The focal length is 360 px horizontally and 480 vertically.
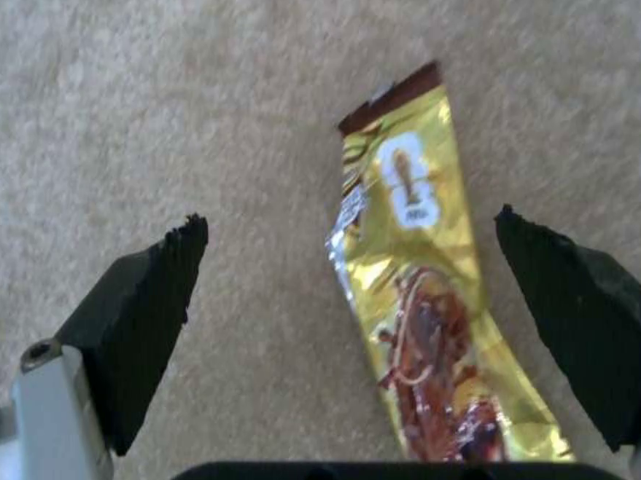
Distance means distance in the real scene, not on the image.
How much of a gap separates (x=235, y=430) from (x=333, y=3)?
0.618ft

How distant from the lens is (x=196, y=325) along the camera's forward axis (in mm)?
210

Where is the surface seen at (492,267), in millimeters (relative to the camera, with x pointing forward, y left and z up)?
(172, -84, -10)

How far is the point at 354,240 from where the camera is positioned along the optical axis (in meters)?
0.170

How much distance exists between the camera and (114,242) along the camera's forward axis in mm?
223

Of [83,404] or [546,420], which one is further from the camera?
[546,420]

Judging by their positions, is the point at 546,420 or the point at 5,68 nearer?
the point at 546,420

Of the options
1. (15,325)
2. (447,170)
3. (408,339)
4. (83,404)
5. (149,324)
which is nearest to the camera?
(83,404)

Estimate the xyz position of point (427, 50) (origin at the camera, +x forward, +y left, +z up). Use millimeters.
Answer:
(181, -55, 74)

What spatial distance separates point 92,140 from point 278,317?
150 millimetres

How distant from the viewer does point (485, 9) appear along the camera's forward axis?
17.4cm

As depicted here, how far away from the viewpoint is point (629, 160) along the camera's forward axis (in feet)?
0.524

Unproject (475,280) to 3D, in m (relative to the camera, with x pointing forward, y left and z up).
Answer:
(0.152, -0.067, -0.013)

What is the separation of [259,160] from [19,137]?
17.5cm

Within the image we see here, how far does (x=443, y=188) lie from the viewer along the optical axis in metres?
0.143

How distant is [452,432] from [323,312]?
0.250 ft

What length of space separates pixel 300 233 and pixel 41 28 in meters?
0.210

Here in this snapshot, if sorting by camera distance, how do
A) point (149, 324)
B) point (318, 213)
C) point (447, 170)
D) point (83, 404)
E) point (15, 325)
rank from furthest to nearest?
point (15, 325), point (318, 213), point (447, 170), point (149, 324), point (83, 404)

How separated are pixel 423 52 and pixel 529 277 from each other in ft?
0.365

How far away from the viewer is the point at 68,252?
0.757 ft

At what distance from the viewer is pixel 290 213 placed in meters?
0.199

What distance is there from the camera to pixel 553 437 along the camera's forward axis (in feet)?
0.493

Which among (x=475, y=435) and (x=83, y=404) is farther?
(x=475, y=435)
